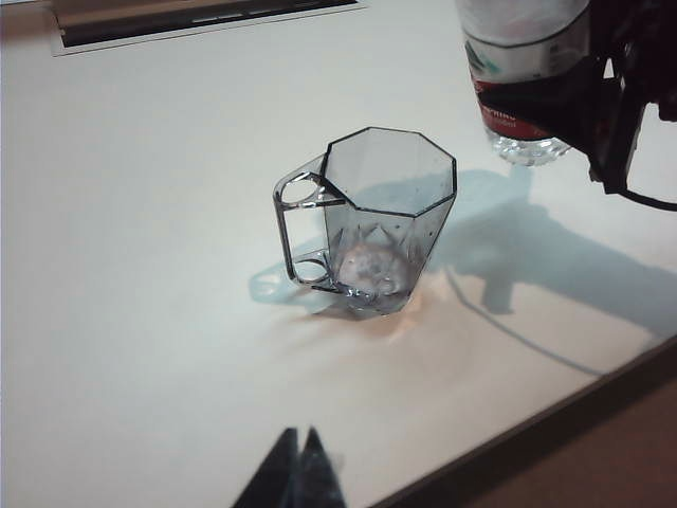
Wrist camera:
Q1. What is the distance between the camera and the surface at 299,270? Reply in plain English.
A1. The camera is 35.1 cm from the surface at 299,270.

Q2. how far away is the surface at 290,162 from the surface at 234,340
Reply in plain English.
A2. I'd say 18.8 cm.

Q3. Which has more distance from the camera: the surface at 234,340 or the surface at 290,162? Reply in plain English.
A3. The surface at 290,162 is deeper.

Q4. Along the viewing direction, how far away is the surface at 250,406? Reply in plain English.
A4. Maybe 28.7 cm.

